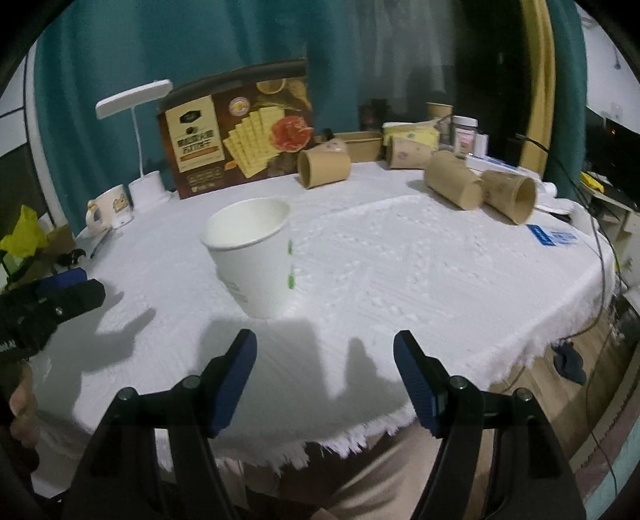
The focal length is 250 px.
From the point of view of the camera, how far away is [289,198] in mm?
397

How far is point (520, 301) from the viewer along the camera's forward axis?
179mm

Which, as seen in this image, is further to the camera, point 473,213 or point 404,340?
point 473,213

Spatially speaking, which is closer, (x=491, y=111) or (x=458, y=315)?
(x=458, y=315)

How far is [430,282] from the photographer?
8.51 inches

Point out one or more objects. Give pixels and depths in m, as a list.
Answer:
- bench (420,272): 0.227 m

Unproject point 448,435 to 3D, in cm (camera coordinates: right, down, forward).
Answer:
(3.5, 4.8, 5.1)

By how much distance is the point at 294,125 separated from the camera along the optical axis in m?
0.442

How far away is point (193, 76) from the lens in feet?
1.286

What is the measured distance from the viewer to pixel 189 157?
43.0cm

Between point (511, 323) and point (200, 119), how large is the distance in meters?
0.587

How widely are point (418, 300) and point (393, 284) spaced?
29 mm

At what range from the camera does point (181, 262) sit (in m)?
0.282

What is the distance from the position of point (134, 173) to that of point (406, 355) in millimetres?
742

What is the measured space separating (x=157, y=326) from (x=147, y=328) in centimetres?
1.3

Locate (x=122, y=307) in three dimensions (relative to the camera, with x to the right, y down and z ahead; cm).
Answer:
(-24.7, 4.9, 22.1)

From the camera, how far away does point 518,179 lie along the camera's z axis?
243 mm

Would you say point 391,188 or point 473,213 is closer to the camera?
point 473,213
